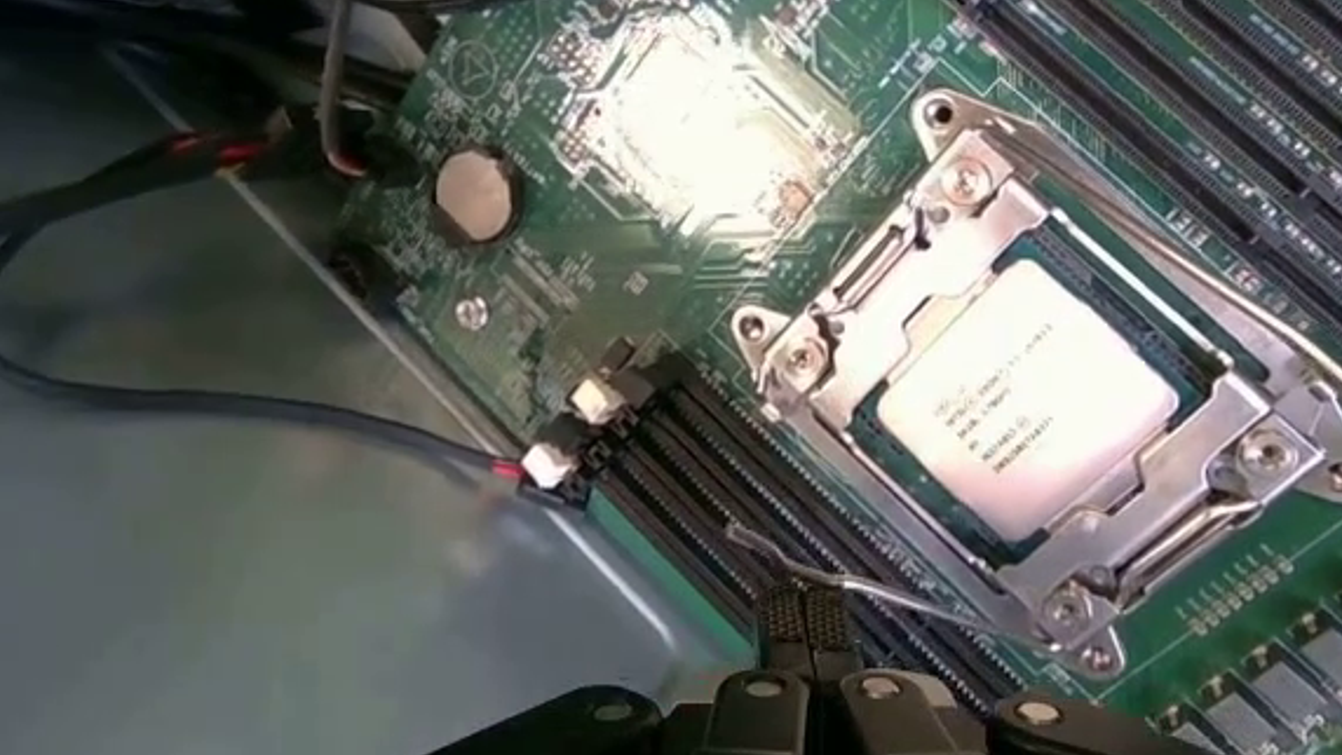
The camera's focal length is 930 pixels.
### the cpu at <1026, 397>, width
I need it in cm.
approximately 4.2 centimetres

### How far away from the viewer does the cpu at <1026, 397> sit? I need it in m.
approximately 0.165 metres

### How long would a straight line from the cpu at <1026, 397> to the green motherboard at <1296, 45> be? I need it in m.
approximately 0.071 metres

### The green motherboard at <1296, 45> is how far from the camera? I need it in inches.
approximately 5.7 inches

